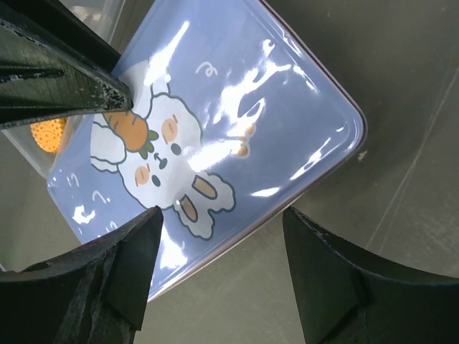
Moving straight along its axis, the tool tip reaches the level of the orange cookie after 115 mm.
Measured sideways from the fingers, the position of the orange cookie is 163 mm left.
